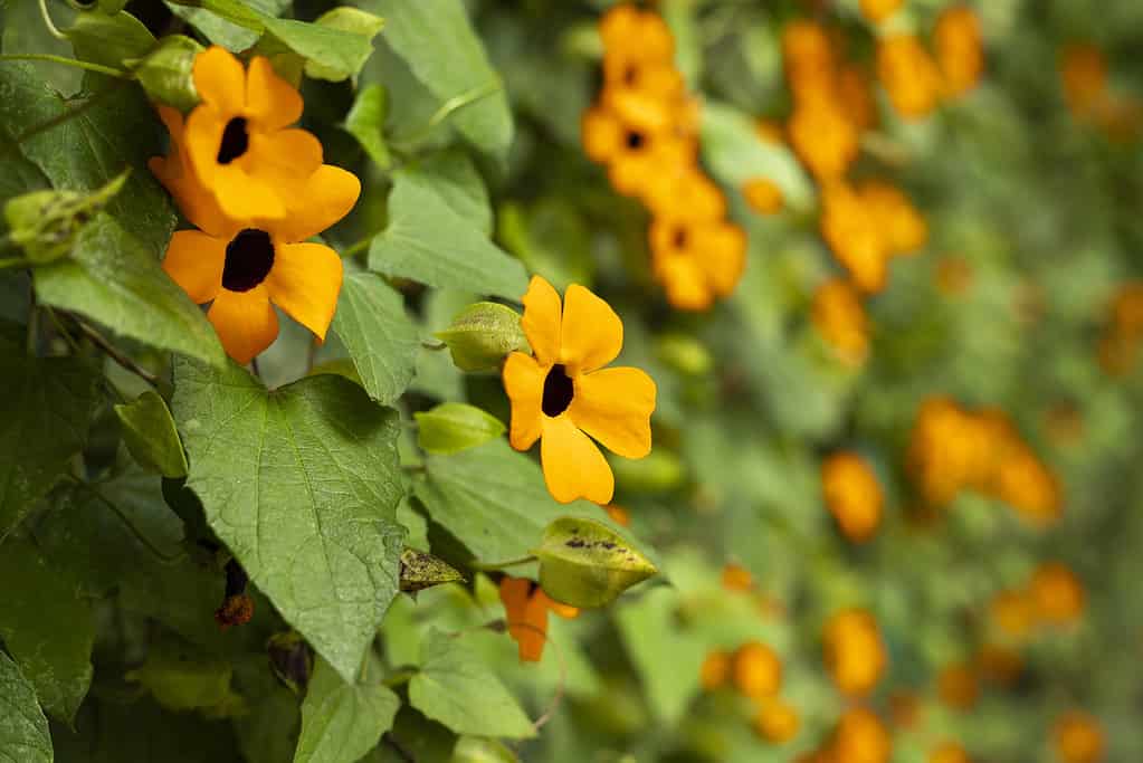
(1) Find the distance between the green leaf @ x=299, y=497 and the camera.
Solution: That's 29.6 cm.
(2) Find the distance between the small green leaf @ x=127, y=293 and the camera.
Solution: That's 27.3 cm.
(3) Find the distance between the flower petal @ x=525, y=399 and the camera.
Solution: That's 31.9 cm.
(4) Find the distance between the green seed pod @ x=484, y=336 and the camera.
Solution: That's 32.4 cm.
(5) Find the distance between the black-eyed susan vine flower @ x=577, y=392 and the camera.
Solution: That's 33.1 cm.
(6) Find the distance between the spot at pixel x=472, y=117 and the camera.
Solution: That's 41.3 cm.
